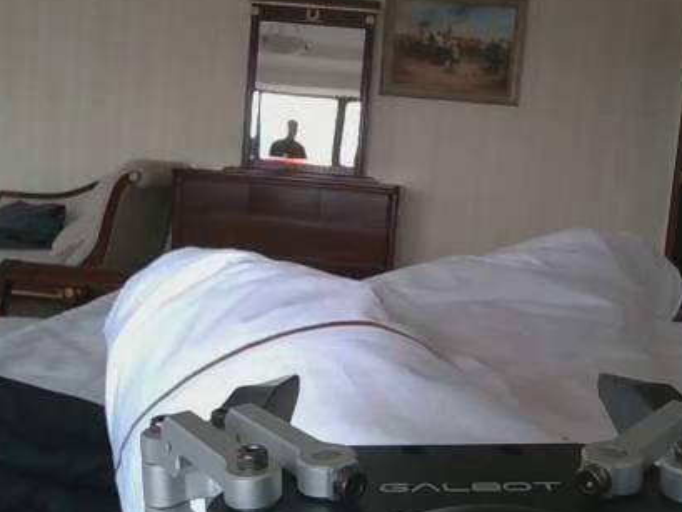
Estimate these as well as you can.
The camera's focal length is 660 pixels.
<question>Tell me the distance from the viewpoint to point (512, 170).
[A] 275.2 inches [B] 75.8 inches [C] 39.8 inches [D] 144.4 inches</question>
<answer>[D] 144.4 inches</answer>
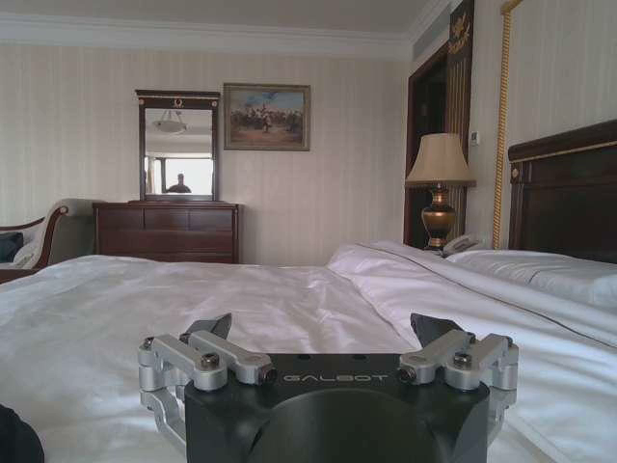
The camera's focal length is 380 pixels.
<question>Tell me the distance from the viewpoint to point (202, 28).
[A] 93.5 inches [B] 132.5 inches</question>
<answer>[B] 132.5 inches</answer>
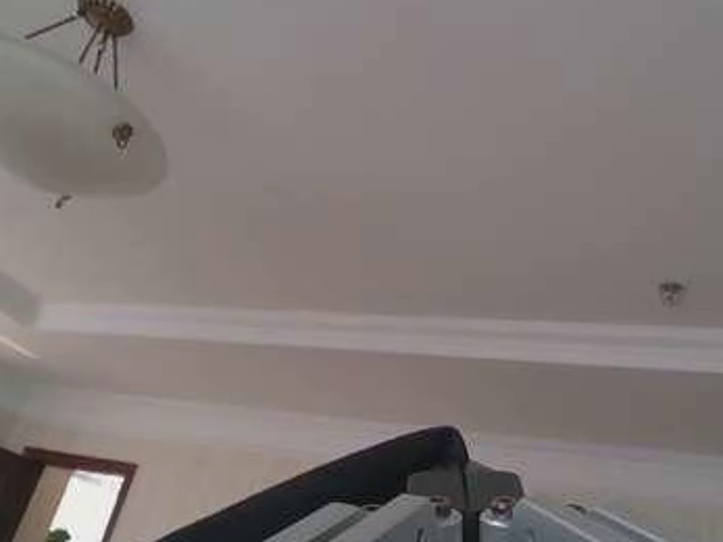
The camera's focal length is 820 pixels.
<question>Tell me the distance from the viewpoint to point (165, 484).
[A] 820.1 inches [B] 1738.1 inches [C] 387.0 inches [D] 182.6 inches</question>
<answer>[D] 182.6 inches</answer>
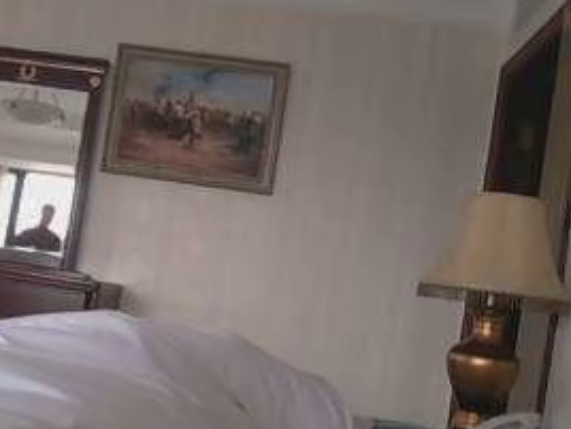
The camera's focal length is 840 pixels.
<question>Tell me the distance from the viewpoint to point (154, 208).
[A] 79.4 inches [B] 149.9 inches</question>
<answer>[B] 149.9 inches</answer>
